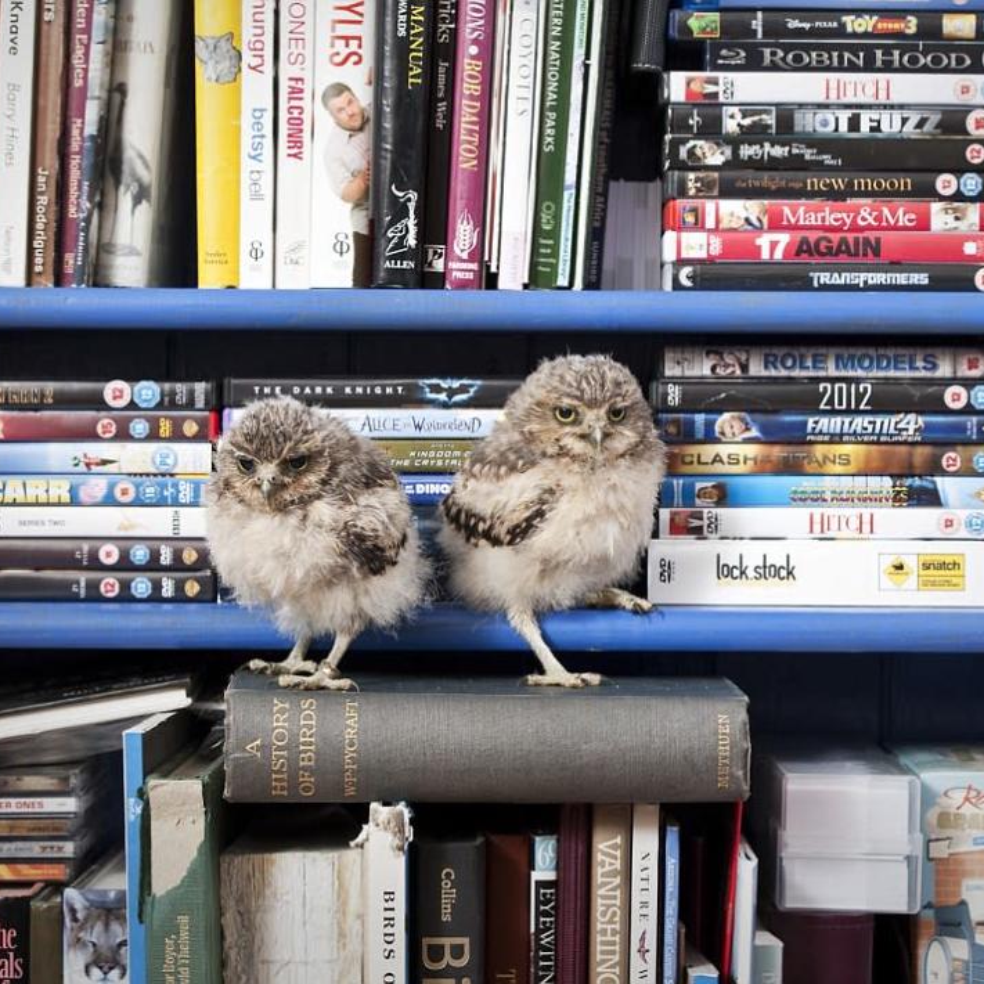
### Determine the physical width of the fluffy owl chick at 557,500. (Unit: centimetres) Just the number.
9.0

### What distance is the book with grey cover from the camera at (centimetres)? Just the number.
72.4

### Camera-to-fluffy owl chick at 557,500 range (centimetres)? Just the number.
74.2

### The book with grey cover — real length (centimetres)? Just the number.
22.5

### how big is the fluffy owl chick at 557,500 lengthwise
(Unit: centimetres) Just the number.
15.0

